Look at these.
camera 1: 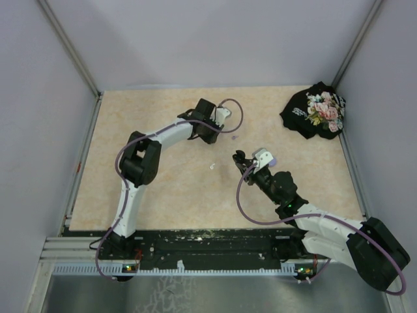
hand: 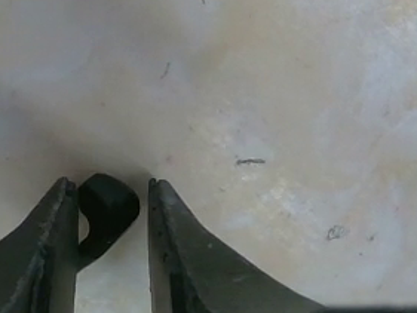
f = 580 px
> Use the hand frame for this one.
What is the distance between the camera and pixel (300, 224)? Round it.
About 16cm from the camera.
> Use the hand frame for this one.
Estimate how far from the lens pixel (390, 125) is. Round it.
About 16cm from the camera.
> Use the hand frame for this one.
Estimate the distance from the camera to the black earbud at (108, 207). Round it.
Depth: 15cm.
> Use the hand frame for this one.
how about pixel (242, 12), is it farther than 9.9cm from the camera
Yes.
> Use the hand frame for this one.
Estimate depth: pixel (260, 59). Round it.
Somewhere near 15cm.
